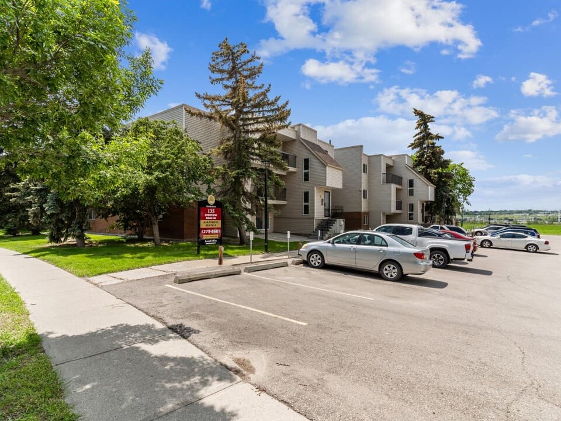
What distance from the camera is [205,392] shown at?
11.7 ft

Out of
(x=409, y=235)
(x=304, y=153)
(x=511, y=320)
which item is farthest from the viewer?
(x=304, y=153)

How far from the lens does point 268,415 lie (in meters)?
3.18

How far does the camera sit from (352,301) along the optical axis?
7.59 metres

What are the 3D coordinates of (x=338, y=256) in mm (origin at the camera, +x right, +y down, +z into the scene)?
(2246, 1775, 11426)

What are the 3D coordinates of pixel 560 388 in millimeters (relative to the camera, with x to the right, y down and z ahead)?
(3595, 2288, 3818)

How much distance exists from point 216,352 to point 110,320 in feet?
9.22

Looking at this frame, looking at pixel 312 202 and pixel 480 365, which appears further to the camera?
pixel 312 202

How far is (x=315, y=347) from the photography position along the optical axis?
4888 millimetres

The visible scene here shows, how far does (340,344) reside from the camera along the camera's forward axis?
16.4 ft

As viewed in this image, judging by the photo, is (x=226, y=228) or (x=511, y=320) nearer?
(x=511, y=320)

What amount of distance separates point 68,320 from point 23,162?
3.18 m

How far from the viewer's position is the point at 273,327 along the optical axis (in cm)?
571

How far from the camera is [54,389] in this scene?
3.46 m

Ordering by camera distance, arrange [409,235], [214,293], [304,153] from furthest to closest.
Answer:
[304,153]
[409,235]
[214,293]

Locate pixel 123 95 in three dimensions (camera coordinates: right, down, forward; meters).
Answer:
(-2.79, -2.03, 5.19)

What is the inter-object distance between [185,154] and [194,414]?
15.1 metres

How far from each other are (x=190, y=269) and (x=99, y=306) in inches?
175

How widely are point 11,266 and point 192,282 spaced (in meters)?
8.38

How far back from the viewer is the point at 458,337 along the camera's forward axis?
540 centimetres

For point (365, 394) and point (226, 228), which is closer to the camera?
point (365, 394)

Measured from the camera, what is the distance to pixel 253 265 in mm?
12148

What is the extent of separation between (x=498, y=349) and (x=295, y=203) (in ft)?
77.3
